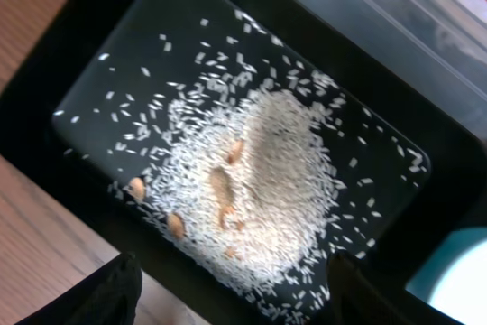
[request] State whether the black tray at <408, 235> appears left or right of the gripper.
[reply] Pretty sure it's right.
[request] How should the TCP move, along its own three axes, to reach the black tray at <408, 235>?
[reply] Go 119 millimeters right, 57 millimeters down and 83 millimeters forward.
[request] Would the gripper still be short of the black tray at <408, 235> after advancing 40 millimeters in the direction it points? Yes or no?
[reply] Yes.
